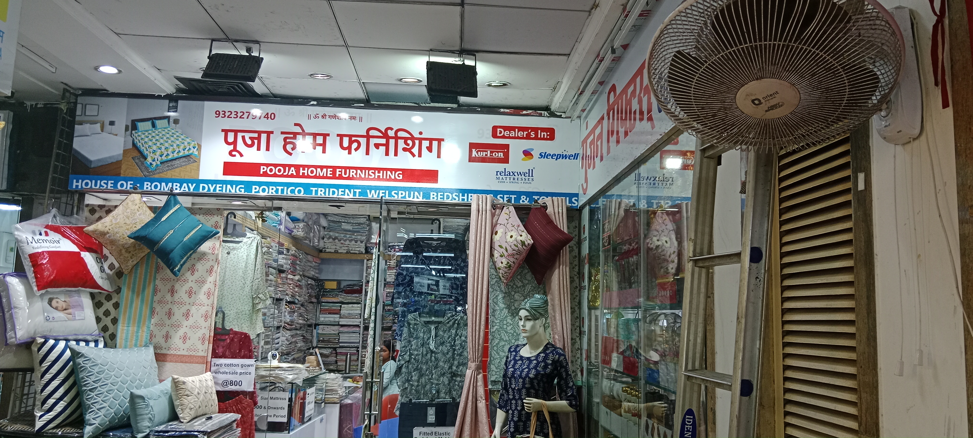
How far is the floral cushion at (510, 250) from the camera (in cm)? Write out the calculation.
Opposite edges: (511, 206), (503, 284)
Real span ≈ 50.9 cm
Span in pixels = sqrt((511 - 503)^2 + (284 - 206)^2) = 78 px
Focal length ≈ 640 px
Depth = focal length * real span / span in pixels = 640 * 50.9 / 78 = 417.6 cm
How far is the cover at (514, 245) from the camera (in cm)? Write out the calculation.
Opposite edges: (511, 206), (503, 284)
Real span ≈ 50.6 cm
Span in pixels = sqrt((511 - 503)^2 + (284 - 206)^2) = 78 px
Depth = focal length * real span / span in pixels = 640 * 50.6 / 78 = 415.2 cm
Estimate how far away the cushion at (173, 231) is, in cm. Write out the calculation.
Opposite edges: (129, 234), (179, 275)
Real span ≈ 40.3 cm
Span in pixels = sqrt((179 - 129)^2 + (275 - 234)^2) = 65 px
Depth = focal length * real span / span in pixels = 640 * 40.3 / 65 = 396.8 cm
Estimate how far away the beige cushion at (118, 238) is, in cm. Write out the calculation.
Opposite edges: (94, 238), (140, 194)
Real span ≈ 40.1 cm
Span in pixels = sqrt((140 - 94)^2 + (238 - 194)^2) = 64 px
Depth = focal length * real span / span in pixels = 640 * 40.1 / 64 = 401.0 cm
